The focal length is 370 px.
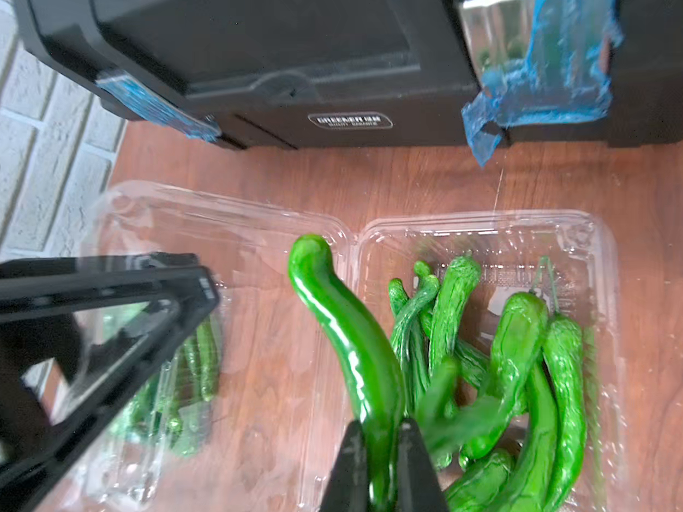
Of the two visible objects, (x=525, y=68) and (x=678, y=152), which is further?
(x=678, y=152)

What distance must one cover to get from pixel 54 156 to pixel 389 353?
0.65 m

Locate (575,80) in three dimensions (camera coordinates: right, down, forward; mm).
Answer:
(85, -59, 120)

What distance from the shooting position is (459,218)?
0.24 meters

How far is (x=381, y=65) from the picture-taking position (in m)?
0.16

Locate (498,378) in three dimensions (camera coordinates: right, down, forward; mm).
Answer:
(78, 56, 175)

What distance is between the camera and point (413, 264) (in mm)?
254

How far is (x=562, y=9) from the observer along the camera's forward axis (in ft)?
0.31

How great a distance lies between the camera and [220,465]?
0.33m

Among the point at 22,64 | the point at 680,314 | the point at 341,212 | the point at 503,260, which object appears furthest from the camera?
the point at 22,64

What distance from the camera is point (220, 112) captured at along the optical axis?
0.26 metres

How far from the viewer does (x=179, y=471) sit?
35.0 centimetres

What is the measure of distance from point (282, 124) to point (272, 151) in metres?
0.10

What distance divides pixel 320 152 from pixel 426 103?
15.9 cm

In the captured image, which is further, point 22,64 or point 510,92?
point 22,64

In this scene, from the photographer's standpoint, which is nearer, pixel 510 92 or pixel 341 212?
pixel 510 92

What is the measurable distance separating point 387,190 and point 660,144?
171 millimetres

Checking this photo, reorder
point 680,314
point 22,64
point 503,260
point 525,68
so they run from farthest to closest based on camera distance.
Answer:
point 22,64 → point 503,260 → point 680,314 → point 525,68

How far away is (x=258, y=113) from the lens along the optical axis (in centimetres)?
24.9

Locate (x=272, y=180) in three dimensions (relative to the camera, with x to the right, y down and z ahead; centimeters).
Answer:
(-6.1, -6.6, 34.8)

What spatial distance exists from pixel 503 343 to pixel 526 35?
0.420 ft

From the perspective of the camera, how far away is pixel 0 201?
540mm

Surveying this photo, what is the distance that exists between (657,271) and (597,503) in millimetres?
115
